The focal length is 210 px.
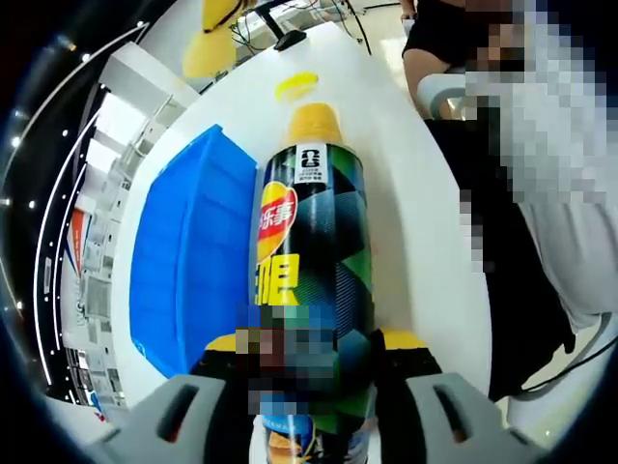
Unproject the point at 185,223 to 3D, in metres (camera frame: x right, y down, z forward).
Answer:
(-0.092, -0.008, 0.123)

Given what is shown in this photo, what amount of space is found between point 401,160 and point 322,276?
12.1 cm

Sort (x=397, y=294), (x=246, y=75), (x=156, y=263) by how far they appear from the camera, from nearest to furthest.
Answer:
1. (x=397, y=294)
2. (x=156, y=263)
3. (x=246, y=75)

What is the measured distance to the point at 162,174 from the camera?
20.3cm

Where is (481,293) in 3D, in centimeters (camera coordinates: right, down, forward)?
(10.8, 3.8, 9.7)

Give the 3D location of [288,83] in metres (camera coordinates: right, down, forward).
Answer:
(-0.045, -0.244, 0.260)

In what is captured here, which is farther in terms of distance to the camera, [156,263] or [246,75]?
[246,75]

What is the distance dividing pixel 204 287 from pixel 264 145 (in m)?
0.180

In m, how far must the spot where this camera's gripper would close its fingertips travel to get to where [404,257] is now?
0.071

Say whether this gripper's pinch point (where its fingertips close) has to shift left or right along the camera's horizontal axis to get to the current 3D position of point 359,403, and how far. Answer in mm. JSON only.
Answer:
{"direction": "right", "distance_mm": 24}

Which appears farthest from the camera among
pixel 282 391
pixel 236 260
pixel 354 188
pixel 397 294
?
pixel 236 260

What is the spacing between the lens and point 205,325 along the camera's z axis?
120 millimetres

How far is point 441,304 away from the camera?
0.108 m

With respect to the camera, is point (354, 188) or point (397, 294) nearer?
point (354, 188)

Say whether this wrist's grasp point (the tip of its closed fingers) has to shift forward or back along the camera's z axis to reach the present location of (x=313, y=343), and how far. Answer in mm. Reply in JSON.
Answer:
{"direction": "back", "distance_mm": 50}

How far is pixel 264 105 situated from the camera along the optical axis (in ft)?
0.881

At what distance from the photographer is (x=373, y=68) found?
196 millimetres

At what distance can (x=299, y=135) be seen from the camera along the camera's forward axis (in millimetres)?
110

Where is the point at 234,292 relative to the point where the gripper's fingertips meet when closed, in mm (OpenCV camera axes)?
(-67, -2, 34)

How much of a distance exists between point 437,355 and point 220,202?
0.664ft

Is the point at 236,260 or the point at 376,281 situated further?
the point at 236,260

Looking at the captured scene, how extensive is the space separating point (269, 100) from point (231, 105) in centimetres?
13.4

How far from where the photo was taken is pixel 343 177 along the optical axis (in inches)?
3.89

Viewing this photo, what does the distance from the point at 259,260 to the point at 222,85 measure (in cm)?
64.1

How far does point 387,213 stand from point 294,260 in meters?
0.087

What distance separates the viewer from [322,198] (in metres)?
0.091

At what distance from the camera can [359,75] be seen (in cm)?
20.1
